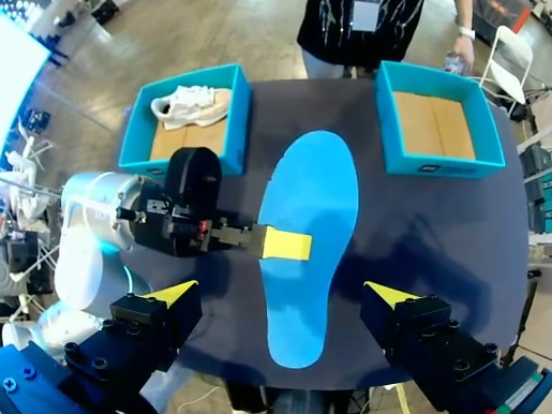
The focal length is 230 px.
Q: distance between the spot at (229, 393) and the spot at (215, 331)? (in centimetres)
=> 70.4 centimetres
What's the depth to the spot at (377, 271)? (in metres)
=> 0.539 metres
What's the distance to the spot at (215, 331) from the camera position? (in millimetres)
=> 581 millimetres
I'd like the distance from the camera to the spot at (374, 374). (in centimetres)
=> 48.4 centimetres
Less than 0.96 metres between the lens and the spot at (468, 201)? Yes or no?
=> yes
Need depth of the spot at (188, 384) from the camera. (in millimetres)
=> 1299 millimetres
